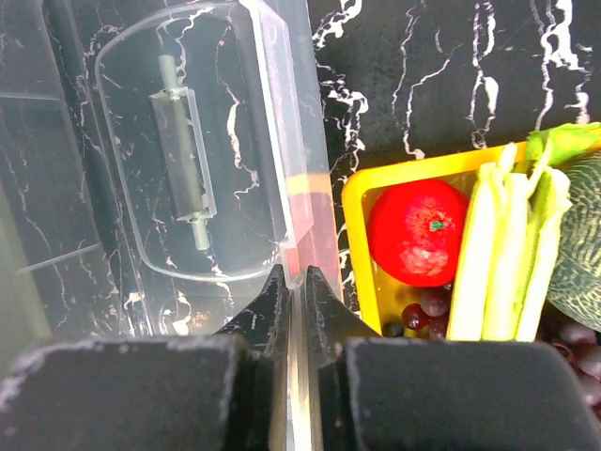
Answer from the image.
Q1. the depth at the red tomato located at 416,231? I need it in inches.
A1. 9.0

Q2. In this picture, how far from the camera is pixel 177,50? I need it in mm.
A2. 254

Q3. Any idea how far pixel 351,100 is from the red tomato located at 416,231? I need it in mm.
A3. 117

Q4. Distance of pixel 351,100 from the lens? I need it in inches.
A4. 11.0

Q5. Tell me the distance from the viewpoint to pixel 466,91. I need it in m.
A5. 0.277

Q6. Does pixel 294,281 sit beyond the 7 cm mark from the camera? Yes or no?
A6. Yes

